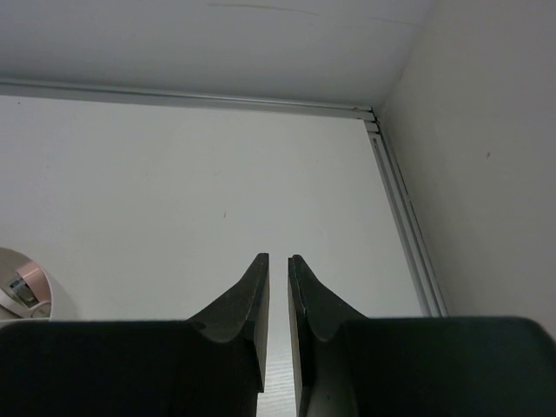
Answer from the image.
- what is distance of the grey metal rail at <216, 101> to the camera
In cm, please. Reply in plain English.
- The grey metal rail at <216, 101> lies at roughly 62.6 cm from the camera.
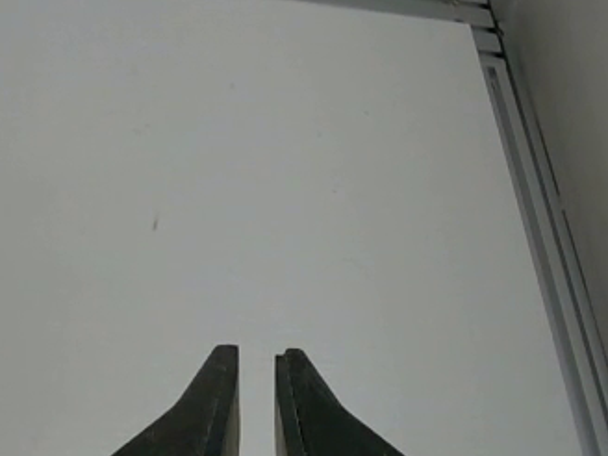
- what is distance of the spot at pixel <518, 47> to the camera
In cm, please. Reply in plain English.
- The spot at pixel <518, 47> lies at roughly 68.7 cm from the camera.
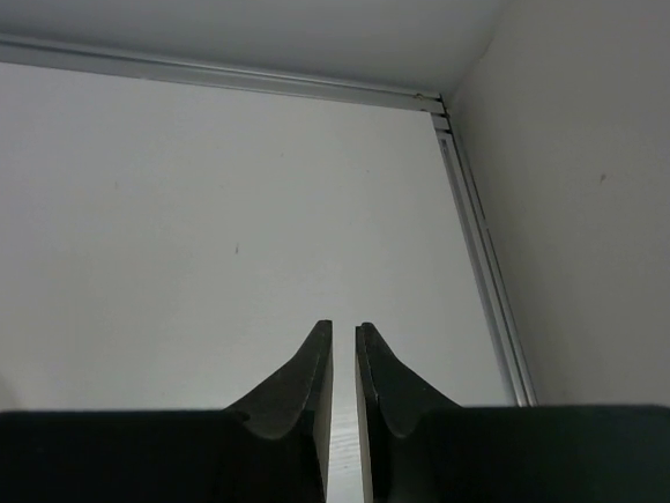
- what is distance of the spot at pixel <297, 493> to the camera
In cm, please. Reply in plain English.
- The spot at pixel <297, 493> lies at roughly 6.2 cm from the camera.
